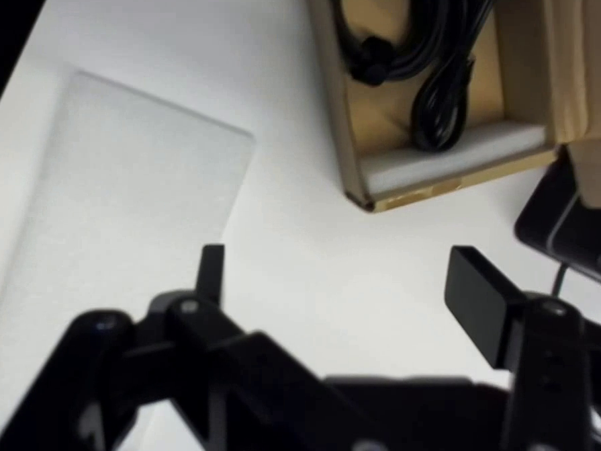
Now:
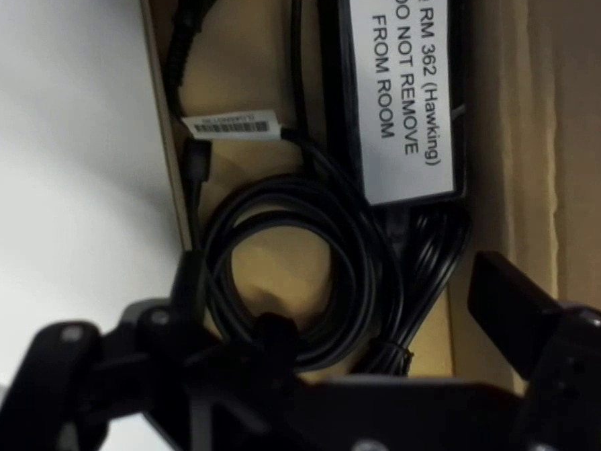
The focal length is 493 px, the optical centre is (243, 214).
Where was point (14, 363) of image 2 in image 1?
[194, 89]
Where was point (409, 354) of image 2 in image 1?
[470, 61]
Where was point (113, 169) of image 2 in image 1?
out of view
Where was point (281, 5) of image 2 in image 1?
out of view
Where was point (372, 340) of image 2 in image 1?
[444, 53]
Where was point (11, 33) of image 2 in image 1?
out of view
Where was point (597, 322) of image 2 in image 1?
on the gripper
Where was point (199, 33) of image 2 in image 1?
out of view
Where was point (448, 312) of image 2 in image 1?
[499, 36]
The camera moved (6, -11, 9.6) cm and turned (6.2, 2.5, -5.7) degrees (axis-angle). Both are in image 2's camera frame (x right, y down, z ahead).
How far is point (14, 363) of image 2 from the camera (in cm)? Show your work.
Same point in image 1: (194, 89)
Lens distortion: small
Corrected for the turn = (194, 89) rotated by (-6.2, -2.5, 5.7) degrees = (183, 139)
Disparity in y = 139 − 363 = -224 px
Pixels from centre = 139 − 214 = -75 px
Depth = (focal length × move down − pixels from centre × move ahead) / disparity = (493 × (-11) − (-75) × 9.6) / (-224) = (-5423 − (-720)) / (-224) = -4703 / (-224) = 21.0 cm
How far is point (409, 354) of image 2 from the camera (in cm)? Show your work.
Same point in image 1: (470, 61)
Lens distortion: small
Corrected for the turn = (470, 61) rotated by (-6.2, -2.5, 5.7) degrees = (450, 141)
Disparity in y = 141 − 354 = -213 px
Pixels from centre = 141 − 214 = -73 px
Depth = (focal length × move down − pixels from centre × move ahead) / disparity = (493 × (-11) − (-73) × 9.6) / (-213) = (-5423 − (-700.8)) / (-213) = -4722.2 / (-213) = 22.2 cm
